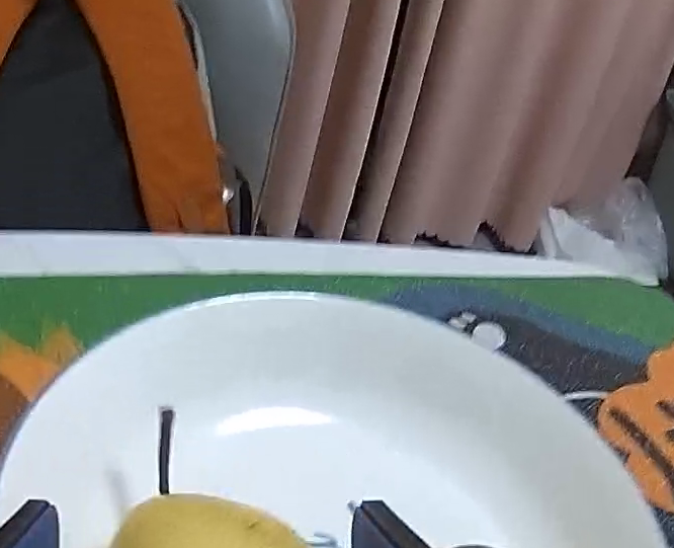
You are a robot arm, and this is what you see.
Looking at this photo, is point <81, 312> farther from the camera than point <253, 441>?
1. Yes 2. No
1.
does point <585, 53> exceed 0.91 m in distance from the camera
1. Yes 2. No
1.
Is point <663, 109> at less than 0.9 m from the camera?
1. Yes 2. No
2.
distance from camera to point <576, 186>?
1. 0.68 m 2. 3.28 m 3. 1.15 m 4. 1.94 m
4.
